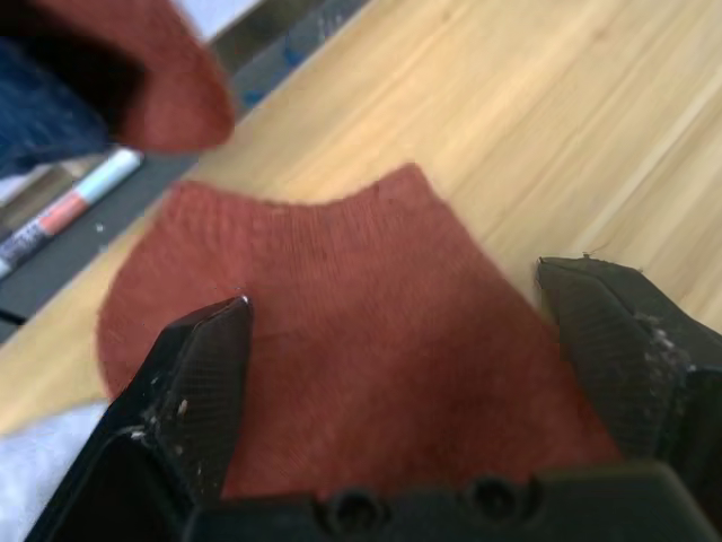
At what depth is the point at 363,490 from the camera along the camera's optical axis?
5.6 cm

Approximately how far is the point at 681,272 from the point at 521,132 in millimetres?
55

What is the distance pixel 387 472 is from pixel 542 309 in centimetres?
5.2

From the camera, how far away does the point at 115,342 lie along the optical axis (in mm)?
110

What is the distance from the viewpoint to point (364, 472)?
8.9 centimetres

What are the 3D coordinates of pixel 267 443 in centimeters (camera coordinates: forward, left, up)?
(9.4, 2.1, -3.7)

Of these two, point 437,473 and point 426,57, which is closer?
point 437,473

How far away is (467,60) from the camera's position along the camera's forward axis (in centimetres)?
13.9

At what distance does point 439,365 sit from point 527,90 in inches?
3.46

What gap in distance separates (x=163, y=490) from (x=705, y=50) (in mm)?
174

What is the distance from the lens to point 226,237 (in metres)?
0.117

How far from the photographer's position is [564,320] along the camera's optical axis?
0.096m

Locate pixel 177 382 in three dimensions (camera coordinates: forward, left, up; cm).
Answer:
(6.7, 2.9, -1.7)

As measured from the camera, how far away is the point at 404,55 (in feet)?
0.466

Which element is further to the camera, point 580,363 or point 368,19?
point 368,19

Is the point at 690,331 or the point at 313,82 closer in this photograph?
the point at 690,331

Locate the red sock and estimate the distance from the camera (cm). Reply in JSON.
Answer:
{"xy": [361, 340], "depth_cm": 10.3}

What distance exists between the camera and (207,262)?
0.115m
